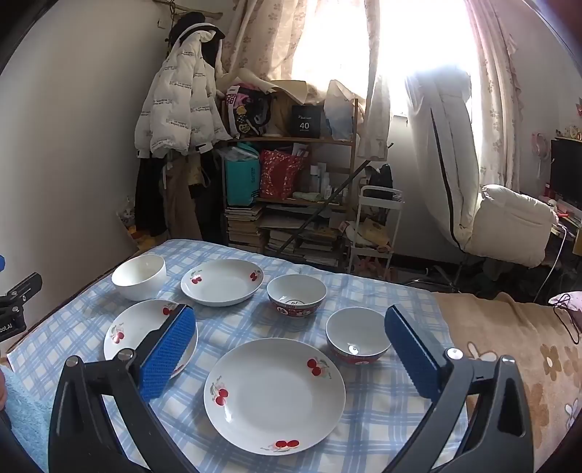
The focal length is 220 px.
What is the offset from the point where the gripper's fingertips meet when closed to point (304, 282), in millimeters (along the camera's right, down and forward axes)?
(29, 49, 336)

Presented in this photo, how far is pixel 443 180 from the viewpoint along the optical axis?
614 millimetres

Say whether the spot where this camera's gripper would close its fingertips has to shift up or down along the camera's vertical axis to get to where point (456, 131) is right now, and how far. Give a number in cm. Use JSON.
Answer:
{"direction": "up", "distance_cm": 39.0}

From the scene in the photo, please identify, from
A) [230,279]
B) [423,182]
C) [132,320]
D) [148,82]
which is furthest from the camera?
[148,82]

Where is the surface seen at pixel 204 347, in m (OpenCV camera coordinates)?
(-0.143, 0.176, 0.325)

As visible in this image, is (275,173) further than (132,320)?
Yes

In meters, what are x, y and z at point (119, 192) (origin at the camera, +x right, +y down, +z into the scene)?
(-1.028, -0.297, 1.037)

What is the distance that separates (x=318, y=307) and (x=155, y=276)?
33.8cm

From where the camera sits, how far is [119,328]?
30.8 cm

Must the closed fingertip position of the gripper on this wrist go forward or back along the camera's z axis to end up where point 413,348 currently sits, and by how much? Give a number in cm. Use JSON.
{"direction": "back", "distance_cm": 5.7}

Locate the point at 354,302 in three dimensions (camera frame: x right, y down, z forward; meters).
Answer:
(0.138, 0.130, 0.456)

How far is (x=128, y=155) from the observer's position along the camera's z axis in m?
1.03

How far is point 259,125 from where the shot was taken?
105.3cm

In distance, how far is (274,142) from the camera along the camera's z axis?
1.07m

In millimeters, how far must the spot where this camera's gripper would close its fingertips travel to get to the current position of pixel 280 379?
232

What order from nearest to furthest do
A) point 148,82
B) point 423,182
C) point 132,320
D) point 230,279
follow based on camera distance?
point 132,320 → point 230,279 → point 423,182 → point 148,82

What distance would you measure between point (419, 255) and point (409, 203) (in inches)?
14.62

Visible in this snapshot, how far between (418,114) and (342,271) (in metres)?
0.89

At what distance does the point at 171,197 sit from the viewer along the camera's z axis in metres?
1.10

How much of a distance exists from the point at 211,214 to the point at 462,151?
131.0 centimetres

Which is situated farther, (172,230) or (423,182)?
(172,230)

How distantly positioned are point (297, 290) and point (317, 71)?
4.062 ft

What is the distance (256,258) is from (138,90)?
1.36 m

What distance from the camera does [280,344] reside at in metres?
0.32

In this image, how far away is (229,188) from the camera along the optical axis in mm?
1137

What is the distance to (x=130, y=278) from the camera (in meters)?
0.43

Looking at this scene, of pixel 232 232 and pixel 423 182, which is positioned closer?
pixel 423 182
